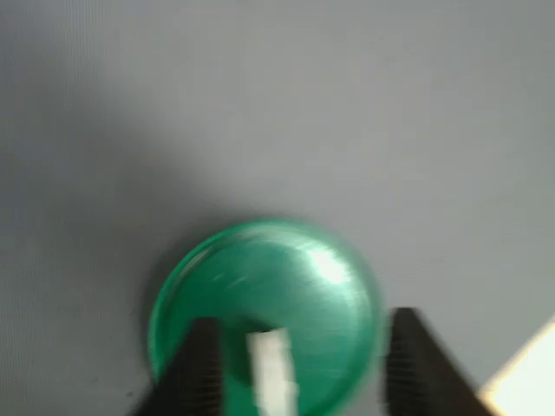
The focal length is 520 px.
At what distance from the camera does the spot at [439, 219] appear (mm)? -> 212
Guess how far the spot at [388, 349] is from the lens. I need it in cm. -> 16.5
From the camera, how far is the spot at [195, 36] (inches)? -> 7.4
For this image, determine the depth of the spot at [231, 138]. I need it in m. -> 0.196
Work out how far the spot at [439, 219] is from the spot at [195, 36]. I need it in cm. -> 11.7
